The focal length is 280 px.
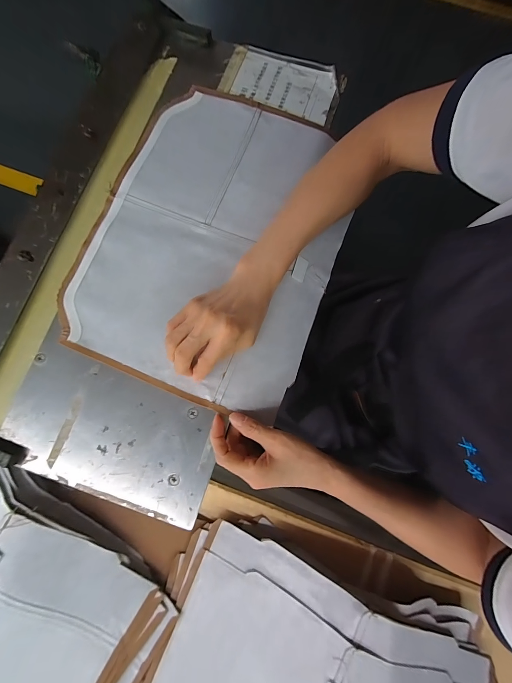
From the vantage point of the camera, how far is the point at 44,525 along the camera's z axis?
355mm

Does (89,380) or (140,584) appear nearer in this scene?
(89,380)

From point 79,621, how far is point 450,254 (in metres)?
0.605

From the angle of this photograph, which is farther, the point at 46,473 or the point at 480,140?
the point at 46,473

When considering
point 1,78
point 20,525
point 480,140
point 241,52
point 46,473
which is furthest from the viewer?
point 1,78

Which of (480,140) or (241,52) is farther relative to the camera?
(241,52)

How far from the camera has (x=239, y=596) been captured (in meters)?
0.371

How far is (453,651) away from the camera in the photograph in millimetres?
361

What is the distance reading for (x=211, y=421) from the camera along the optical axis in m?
0.328

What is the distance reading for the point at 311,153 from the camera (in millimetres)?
388

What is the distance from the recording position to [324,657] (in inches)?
13.12

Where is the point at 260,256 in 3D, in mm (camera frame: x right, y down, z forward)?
(5, -95, 316)

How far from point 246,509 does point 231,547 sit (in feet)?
0.164

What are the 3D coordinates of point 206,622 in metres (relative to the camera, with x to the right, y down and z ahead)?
(-0.063, 0.362, 0.367)

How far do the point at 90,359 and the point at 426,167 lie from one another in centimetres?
42.3

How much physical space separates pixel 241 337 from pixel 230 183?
222 millimetres

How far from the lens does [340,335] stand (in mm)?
496

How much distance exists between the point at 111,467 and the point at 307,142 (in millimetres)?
480

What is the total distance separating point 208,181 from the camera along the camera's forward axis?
1.241 feet

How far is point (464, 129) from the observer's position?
0.230 m

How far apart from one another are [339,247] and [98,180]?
1.111 ft

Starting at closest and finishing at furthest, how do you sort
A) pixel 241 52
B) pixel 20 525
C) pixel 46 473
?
pixel 46 473
pixel 20 525
pixel 241 52

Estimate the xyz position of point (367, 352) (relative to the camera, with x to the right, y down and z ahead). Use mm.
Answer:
(177, 18, 450)
